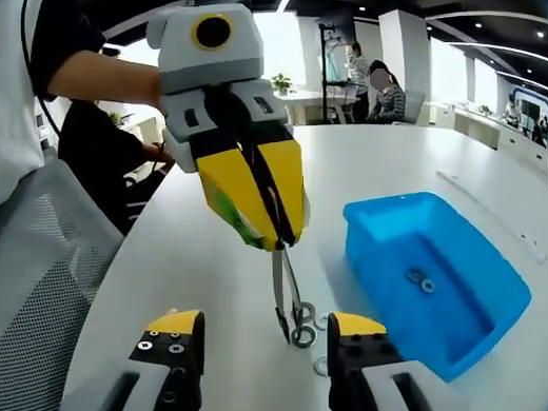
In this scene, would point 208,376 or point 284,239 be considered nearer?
point 284,239

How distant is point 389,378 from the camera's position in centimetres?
4.8

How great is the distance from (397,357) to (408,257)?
163mm

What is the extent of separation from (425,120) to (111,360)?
4570 mm

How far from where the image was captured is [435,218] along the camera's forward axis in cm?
19.8

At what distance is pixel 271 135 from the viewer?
0.361ft

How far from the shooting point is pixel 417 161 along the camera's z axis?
0.42 meters

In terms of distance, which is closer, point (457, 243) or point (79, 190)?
point (457, 243)

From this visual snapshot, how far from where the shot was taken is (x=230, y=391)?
10.7cm

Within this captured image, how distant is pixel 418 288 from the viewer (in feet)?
0.52

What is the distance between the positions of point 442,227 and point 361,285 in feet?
0.37

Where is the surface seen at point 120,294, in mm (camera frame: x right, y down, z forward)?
(-160, 92, 178)

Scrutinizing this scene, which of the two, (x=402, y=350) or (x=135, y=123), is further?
(x=135, y=123)

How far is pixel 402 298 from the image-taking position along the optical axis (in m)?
0.12

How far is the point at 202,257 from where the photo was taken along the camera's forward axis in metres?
0.23

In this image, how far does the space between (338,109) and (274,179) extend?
236.9cm

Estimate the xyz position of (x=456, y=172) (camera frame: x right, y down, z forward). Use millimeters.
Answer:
(406, -78, 368)

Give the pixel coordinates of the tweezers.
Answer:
(286,286)
